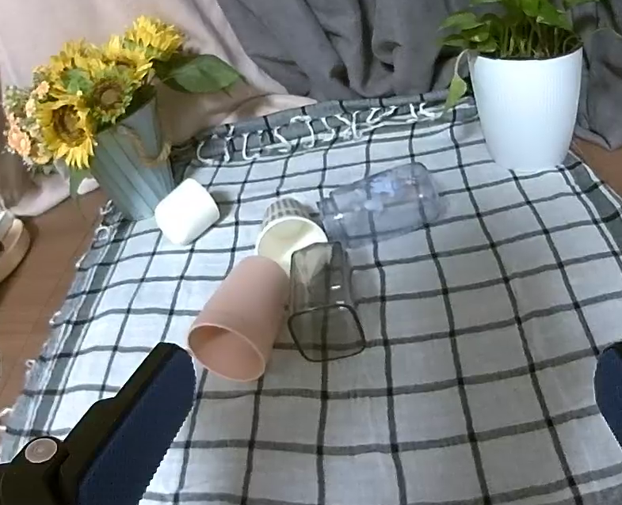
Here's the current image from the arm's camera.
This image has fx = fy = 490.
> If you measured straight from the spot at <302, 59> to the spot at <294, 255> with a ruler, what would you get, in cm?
approx. 35.8 cm
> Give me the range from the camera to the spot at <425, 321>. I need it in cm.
approx. 42.8 cm
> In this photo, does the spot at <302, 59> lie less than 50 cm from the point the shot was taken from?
no
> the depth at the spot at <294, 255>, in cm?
approx. 45.8 cm
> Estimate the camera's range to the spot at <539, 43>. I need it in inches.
approx. 19.0 in
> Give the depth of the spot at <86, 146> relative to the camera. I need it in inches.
approx. 21.3 in
